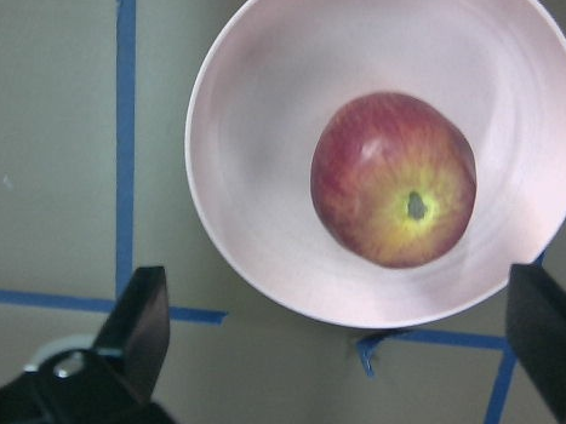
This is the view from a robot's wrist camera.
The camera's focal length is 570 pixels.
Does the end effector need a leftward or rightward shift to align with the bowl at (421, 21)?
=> Right
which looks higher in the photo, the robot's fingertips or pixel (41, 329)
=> The robot's fingertips
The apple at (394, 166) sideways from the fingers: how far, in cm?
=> Right 2.7 centimeters
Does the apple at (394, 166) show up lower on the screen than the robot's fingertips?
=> No
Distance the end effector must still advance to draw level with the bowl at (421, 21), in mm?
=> 133 millimeters
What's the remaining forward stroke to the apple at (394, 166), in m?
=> 0.075 meters
